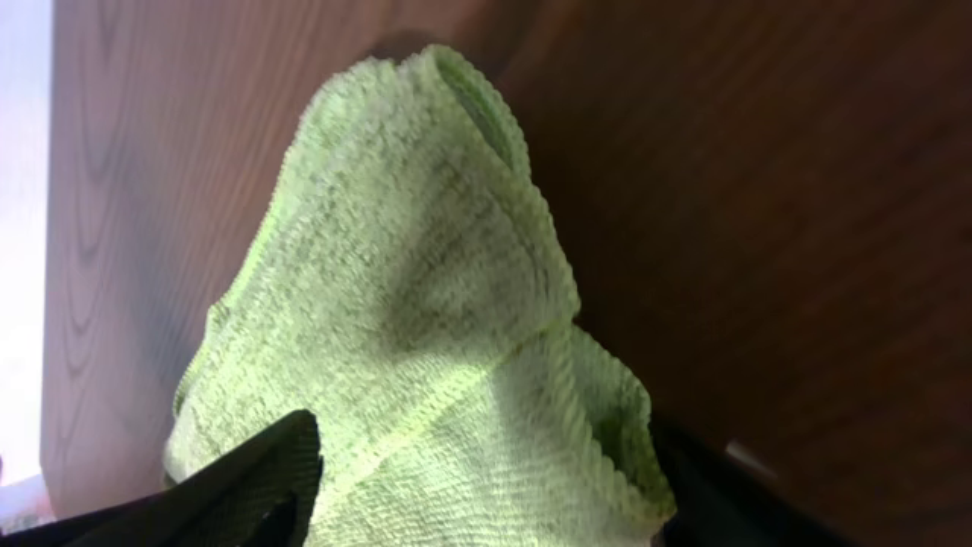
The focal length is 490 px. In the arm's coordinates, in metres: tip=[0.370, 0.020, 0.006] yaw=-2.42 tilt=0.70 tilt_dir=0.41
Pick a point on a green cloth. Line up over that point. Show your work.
Green cloth: pixel (389, 324)
Going straight down, the gripper lands at: (498, 440)
Error right in the image ≈ -0.032 m
Error up in the image ≈ 0.017 m
Image right, in the arm's axes = (cos(yaw), sin(yaw)) = (cos(-2.42), sin(-2.42)) = (-0.751, -0.661)
Image up, in the arm's axes = (-sin(yaw), cos(yaw)) = (0.661, -0.751)
Move = error right * image right + error up * image up = -0.032 * (-0.751, -0.661) + 0.017 * (0.661, -0.751) = (0.035, 0.008) m
Goal = tip + move = (0.370, 0.020) + (0.035, 0.008) = (0.405, 0.028) m
Length of the move = sqrt(0.035^2 + 0.008^2) = 0.036 m
Lined up before moving (within 0.02 m)? 0.036 >= 0.02, so no
